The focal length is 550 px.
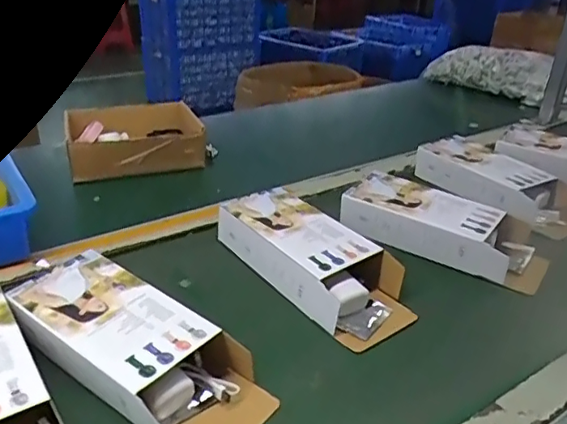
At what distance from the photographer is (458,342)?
0.708 m

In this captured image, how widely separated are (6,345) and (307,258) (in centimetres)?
29.2

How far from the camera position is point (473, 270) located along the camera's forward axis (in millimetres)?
649

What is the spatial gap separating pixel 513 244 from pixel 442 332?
145 millimetres

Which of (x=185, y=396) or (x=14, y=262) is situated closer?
(x=185, y=396)

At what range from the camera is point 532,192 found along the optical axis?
0.764 meters

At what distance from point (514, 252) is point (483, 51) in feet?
2.789

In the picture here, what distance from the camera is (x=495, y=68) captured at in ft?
4.345

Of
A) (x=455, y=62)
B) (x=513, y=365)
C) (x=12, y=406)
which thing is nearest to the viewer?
(x=12, y=406)

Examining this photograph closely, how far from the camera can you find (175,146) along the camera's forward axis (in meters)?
0.847

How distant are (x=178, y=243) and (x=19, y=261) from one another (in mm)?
185

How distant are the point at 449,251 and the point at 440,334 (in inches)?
4.92

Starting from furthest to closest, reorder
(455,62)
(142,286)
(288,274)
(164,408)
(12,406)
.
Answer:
(455,62)
(288,274)
(142,286)
(164,408)
(12,406)

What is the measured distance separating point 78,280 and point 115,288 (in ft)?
0.127

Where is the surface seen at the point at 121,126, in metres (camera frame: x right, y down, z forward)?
(-0.296, -0.156, 1.003)

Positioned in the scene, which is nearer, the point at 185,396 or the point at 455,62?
the point at 185,396

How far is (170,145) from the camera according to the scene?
845mm

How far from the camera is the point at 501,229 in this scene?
69.7 cm

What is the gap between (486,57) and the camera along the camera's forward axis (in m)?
1.360

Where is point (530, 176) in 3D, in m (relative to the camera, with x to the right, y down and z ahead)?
(0.356, -0.051, 0.792)

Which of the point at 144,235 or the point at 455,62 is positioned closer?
the point at 144,235

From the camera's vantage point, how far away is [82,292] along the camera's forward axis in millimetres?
517

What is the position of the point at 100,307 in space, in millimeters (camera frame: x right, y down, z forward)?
(-166, 87, 500)
